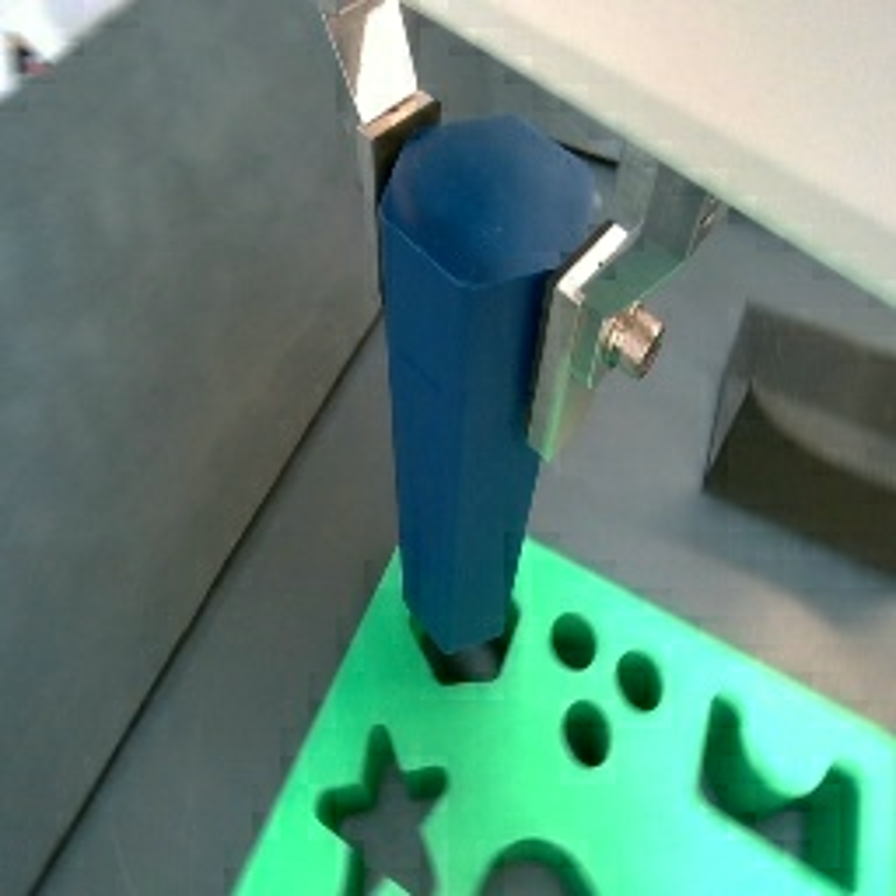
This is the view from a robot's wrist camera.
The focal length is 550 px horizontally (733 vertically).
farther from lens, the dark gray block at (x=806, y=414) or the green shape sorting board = dark gray block
